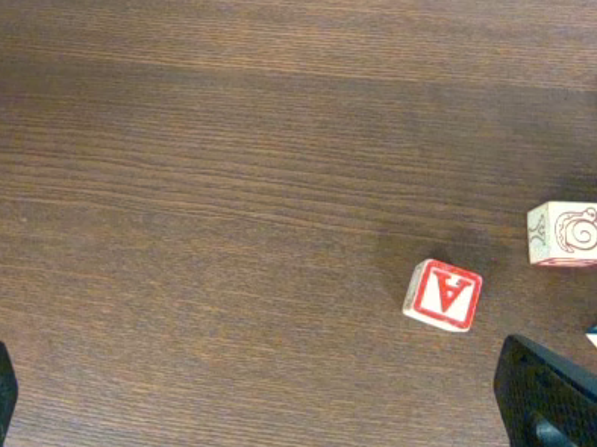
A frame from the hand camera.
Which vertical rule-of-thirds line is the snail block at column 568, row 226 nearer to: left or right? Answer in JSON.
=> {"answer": "right"}
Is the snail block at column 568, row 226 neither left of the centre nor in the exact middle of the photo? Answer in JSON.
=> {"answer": "yes"}
